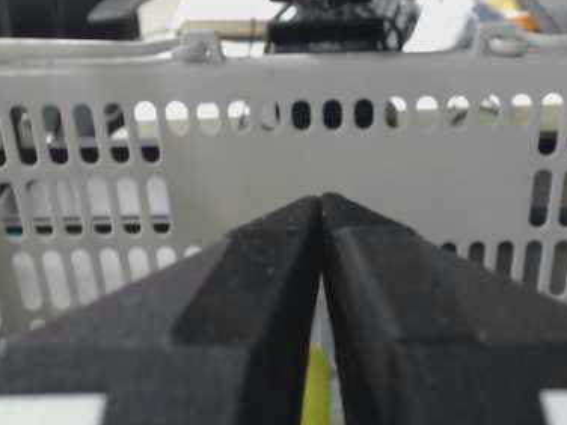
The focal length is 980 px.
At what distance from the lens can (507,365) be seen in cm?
8.3

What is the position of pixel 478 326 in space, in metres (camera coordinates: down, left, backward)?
(0.011, -0.018, -0.092)

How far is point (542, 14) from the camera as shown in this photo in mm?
1332

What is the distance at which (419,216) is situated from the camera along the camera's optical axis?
53.0 cm

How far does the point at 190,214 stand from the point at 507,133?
0.570ft

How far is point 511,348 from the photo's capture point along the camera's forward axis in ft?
0.283

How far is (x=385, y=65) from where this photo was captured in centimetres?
48.3

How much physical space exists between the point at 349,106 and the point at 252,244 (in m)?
0.376

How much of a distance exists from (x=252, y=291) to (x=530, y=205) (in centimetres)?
43.8

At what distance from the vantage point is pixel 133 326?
95 mm

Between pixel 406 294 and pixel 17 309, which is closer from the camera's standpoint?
pixel 406 294

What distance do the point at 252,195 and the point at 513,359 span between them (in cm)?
44.3

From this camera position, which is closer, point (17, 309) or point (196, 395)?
point (196, 395)

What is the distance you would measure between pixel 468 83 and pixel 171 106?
0.492 ft

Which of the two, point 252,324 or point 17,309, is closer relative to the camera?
point 252,324

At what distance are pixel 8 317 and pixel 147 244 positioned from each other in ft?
0.297

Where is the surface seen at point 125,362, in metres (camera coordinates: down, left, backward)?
(0.013, 0.014, -0.086)

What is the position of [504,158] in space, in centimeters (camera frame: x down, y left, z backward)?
(-2.8, -11.6, -51.2)

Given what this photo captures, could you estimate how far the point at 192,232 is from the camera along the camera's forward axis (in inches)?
21.20

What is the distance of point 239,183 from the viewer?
1.712 ft

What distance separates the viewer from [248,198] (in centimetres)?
52.6
